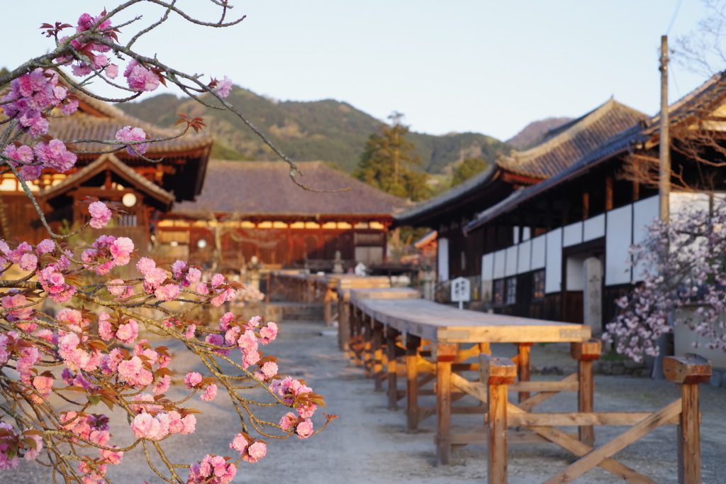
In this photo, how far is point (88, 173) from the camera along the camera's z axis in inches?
690

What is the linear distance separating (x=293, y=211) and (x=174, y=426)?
35.6 meters

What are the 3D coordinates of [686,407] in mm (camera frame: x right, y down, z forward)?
(1778, 905, 3932)

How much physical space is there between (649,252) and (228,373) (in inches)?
277

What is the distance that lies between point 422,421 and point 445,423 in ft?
7.02

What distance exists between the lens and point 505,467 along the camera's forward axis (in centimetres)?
400

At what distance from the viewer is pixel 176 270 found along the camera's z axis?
308 cm

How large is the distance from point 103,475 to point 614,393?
8151mm

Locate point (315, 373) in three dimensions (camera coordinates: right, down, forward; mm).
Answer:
(-820, 2288, 12453)

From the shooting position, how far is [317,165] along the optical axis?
47594 millimetres

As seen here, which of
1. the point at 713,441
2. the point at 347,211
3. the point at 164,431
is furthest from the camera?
the point at 347,211

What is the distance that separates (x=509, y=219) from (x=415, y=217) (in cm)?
1023

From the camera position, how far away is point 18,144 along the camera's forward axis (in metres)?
2.85

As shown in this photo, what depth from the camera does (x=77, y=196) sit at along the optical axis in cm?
1814

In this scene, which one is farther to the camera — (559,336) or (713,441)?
(713,441)

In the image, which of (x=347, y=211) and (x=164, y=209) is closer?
(x=164, y=209)

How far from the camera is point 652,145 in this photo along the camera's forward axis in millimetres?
11367

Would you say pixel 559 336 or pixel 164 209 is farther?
pixel 164 209

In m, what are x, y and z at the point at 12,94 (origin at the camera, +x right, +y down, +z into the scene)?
(-1.29, -0.54, 2.63)

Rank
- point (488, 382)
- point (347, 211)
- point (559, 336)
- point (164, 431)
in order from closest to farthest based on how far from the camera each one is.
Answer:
point (164, 431), point (488, 382), point (559, 336), point (347, 211)

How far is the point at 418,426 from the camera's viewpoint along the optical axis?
7195 mm

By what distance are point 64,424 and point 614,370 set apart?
10489mm

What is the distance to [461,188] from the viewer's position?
2555 cm
